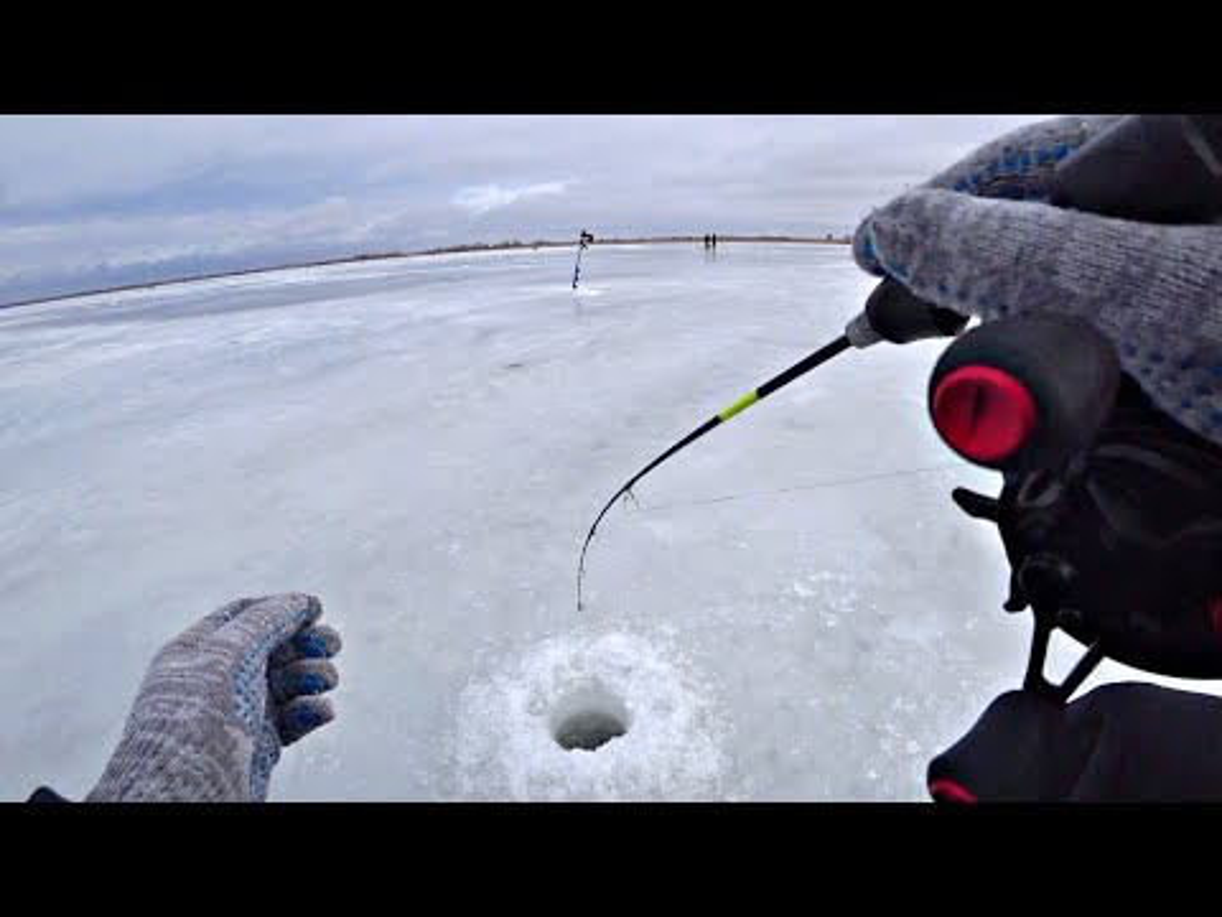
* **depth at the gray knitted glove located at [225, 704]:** 35 cm
